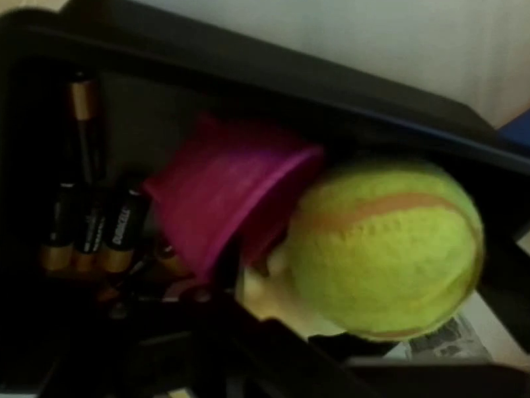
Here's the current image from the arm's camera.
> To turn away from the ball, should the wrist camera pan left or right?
Left
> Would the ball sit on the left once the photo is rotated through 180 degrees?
Yes
